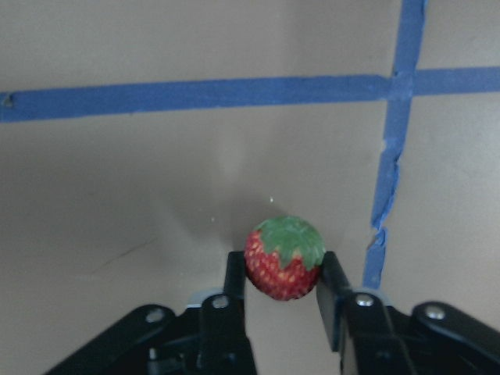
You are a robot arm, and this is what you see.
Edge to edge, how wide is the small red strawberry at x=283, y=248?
3.0cm
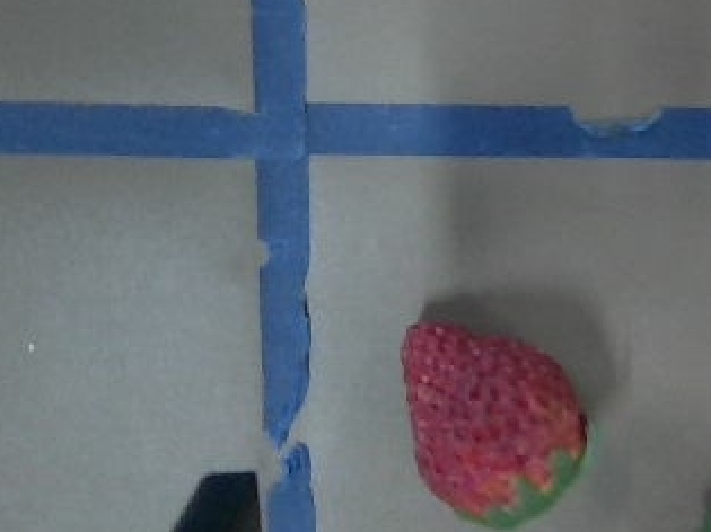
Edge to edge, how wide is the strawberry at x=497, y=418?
3.0cm
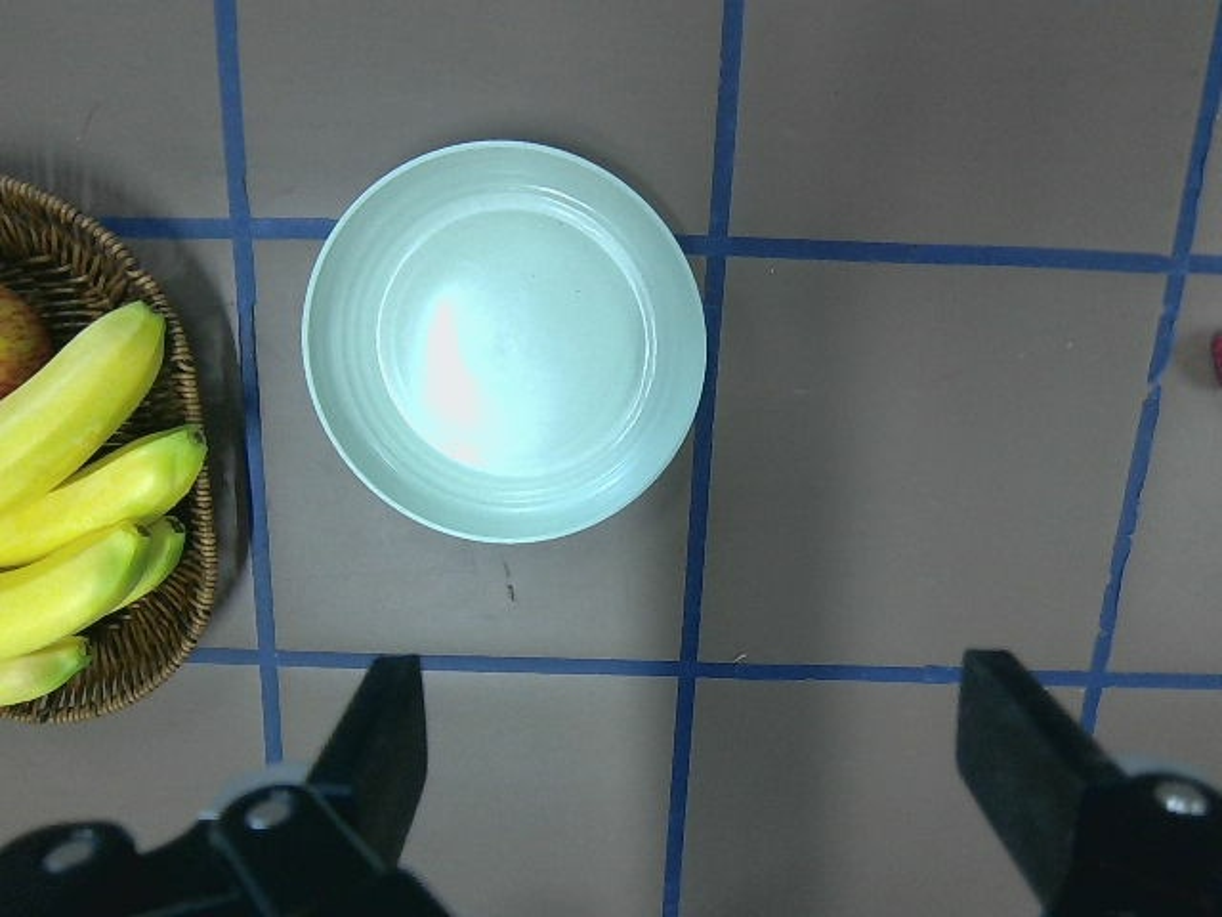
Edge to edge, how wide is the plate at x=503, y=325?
19.7cm
